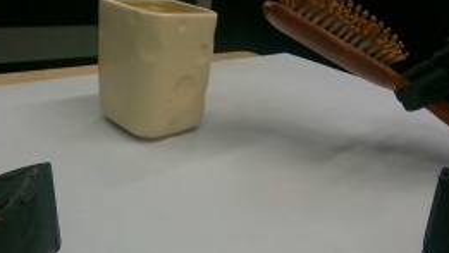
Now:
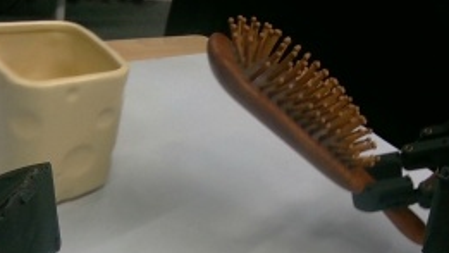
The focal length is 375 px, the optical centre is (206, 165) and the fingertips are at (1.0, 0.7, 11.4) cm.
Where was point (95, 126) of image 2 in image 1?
[196, 59]
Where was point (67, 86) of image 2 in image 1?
[180, 18]
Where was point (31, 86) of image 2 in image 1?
[155, 15]
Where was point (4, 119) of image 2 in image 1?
[133, 50]
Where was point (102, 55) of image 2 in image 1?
[194, 13]
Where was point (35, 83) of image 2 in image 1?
[158, 14]
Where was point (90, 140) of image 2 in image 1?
[192, 72]
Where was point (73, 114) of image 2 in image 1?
[182, 44]
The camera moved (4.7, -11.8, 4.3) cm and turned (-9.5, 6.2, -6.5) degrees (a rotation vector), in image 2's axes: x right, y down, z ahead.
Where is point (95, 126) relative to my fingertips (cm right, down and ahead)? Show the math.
In image 1: (196, 59)
Lens distortion: small
Without the rotation = (196, 59) rotated by (9.5, -6.2, 6.5) degrees = (170, -16)
Disparity in y = -16 − 126 = -142 px
Pixels from centre = -16 − 165 = -181 px
Depth = (focal length × move down − pixels from centre × move ahead) ÷ disparity = (375 × (-11.8) − (-181) × 4.3) ÷ (-142) = (-4425 − (-778.3)) ÷ (-142) = -3646.7 ÷ (-142) = 25.7 cm
Right of the camera = (x − centre x) × depth ÷ focal length = (95 − 206) × 25.7 ÷ 375 = -7.6 cm
Down from the camera = (y − centre y) × depth ÷ focal length = (126 − 165) × 25.7 ÷ 375 = -2.7 cm
Offset = (right, down, depth) − fingertips = (-7.6, -2.7, 25.7) − (1.0, 0.7, 11.4) = (-8.6, -3.4, 14.3) cm
Is that point where the fingertips would close? no
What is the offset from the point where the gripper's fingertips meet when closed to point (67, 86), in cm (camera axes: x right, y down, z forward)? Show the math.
In image 1: (180, 18)
Lens distortion: small
Without the rotation = (180, 18) rotated by (9.5, -6.2, 6.5) degrees = (157, -66)
Disparity in y = -66 − 86 = -152 px
Pixels from centre = -66 − 165 = -231 px
Depth = (focal length × move down − pixels from centre × move ahead) ÷ disparity = (375 × (-11.8) − (-231) × 4.3) ÷ (-152) = (-4425 − (-993.3)) ÷ (-152) = -3431.7 ÷ (-152) = 22.6 cm
Right of the camera = (x − centre x) × depth ÷ focal length = (67 − 206) × 22.6 ÷ 375 = -8.4 cm
Down from the camera = (y − centre y) × depth ÷ focal length = (86 − 165) × 22.6 ÷ 375 = -4.8 cm
Offset = (right, down, depth) − fingertips = (-8.4, -4.8, 22.6) − (1.0, 0.7, 11.4) = (-9.4, -5.5, 11.2) cm
Is that point where the fingertips would close? no
